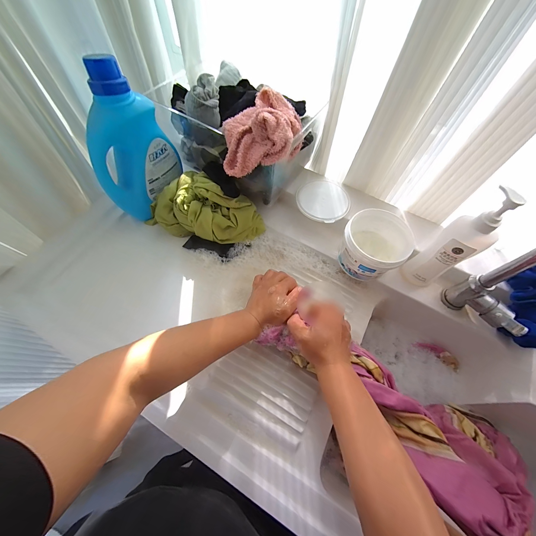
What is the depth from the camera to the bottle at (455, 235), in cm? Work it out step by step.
Edge pixels: (408, 282), (521, 195)
True span parallel to the image plane: about 25.4 cm
Span in the image = sqrt((521 - 408)^2 + (282 - 195)^2) = 143 px
Focal length: about 240 px
Distance from the camera = focal length * true span / span in the image = 240 * 25.4 / 143 = 42.6 cm
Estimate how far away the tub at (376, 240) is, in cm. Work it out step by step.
Edge pixels: (341, 244), (414, 244)
True span parallel to the image plane: about 15.5 cm
Span in the image = 414 - 341 = 73 px
Distance from the camera = focal length * true span / span in the image = 240 * 15.5 / 73 = 51.0 cm
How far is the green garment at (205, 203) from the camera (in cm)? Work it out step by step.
Edge pixels: (162, 189), (260, 235)
True span parallel to the image plane: about 23.9 cm
Span in the image = sqrt((260 - 162)^2 + (235 - 189)^2) = 108 px
Distance from the camera = focal length * true span / span in the image = 240 * 23.9 / 108 = 53.1 cm
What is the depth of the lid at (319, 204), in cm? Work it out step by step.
Edge pixels: (296, 201), (350, 201)
True span parallel to the image plane: about 13.0 cm
Span in the image = 350 - 296 = 54 px
Distance from the camera = focal length * true span / span in the image = 240 * 13.0 / 54 = 57.8 cm
